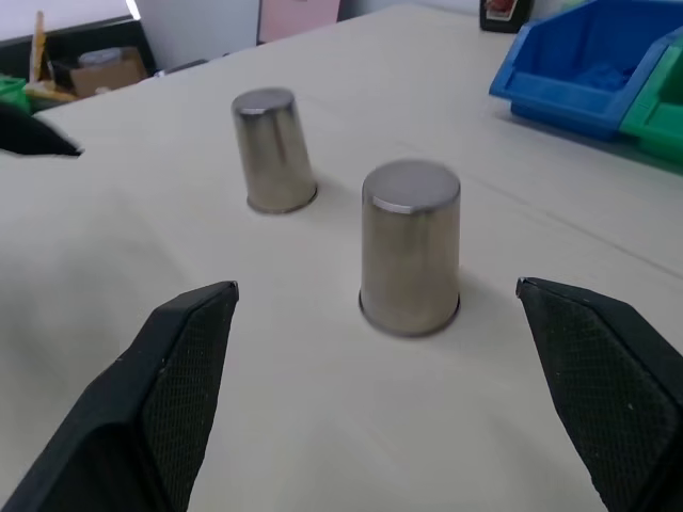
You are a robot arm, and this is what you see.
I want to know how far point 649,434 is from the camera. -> 0.060 m
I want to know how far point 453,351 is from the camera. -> 0.230 m
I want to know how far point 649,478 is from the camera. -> 0.060 m
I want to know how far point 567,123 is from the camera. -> 0.388 m
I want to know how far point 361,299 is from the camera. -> 0.262 m
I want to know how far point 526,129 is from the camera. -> 0.409 m
